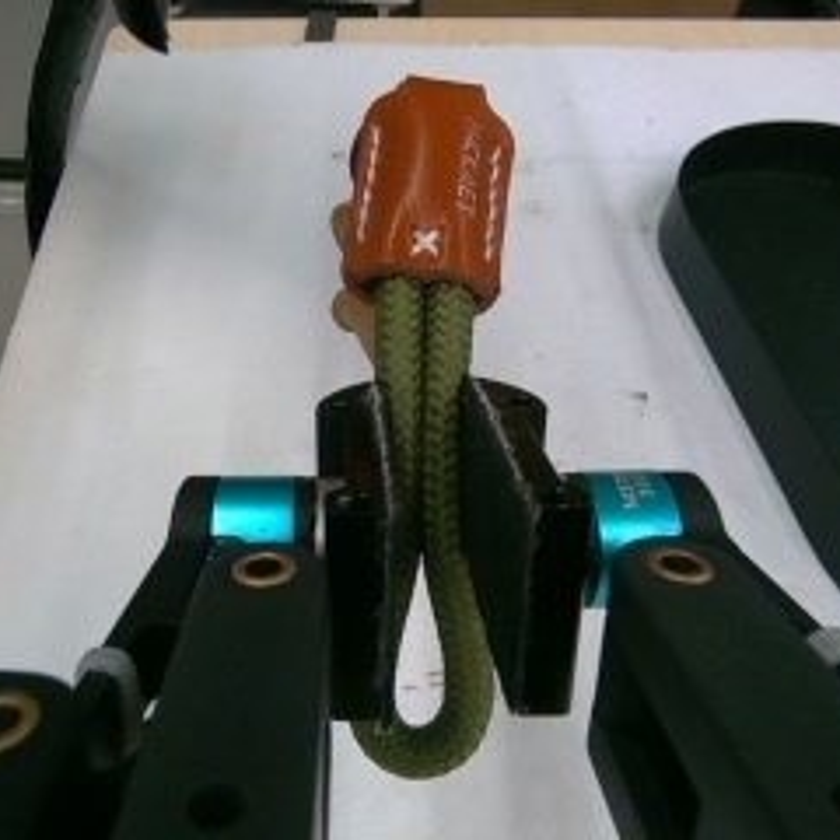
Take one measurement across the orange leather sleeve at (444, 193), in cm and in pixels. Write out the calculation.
Actual span ≈ 1.9 cm
Endpoints: (355, 183), (504, 200)
Apparent span = √((504 − 355)² + (200 − 183)²) = 150 px
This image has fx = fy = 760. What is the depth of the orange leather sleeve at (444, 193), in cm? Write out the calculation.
Distance = focal length × actual span / apparent span = 760 × 1.9 / 150 = 9.6 cm
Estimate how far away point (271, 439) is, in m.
0.290
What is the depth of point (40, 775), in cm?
4.7
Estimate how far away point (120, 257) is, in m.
0.356
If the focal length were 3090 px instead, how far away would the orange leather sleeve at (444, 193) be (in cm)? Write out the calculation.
Distance = focal length × actual span / apparent span = 3090 × 1.9 / 150 = 39.1 cm
